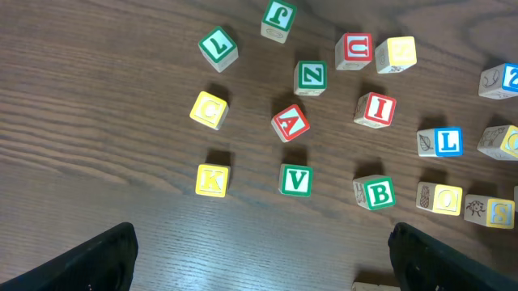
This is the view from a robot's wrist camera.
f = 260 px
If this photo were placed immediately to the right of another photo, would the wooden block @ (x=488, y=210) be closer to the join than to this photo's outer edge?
No
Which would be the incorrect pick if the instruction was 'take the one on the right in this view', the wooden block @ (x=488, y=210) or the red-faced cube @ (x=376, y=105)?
The red-faced cube
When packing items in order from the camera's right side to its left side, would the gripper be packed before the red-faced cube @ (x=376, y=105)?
No
